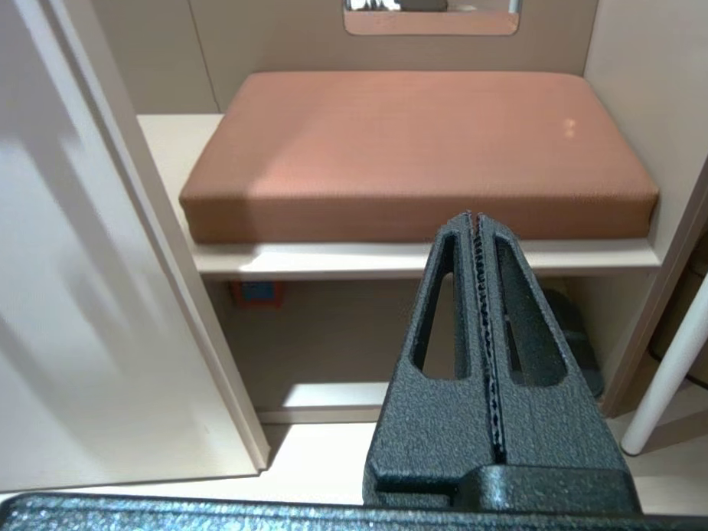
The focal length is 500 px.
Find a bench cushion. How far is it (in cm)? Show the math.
Position in the image: (352, 156)
Endpoints: (200, 158), (633, 153)
Apparent size = √((633 − 200)² + (158 − 153)²) = 433 px
Actual size ≈ 66.9 cm
Depth = focal length × actual size / apparent size = 500 × 66.9 / 433 = 77.3 cm
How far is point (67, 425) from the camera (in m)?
0.756
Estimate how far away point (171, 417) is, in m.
0.763
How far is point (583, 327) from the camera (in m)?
1.036
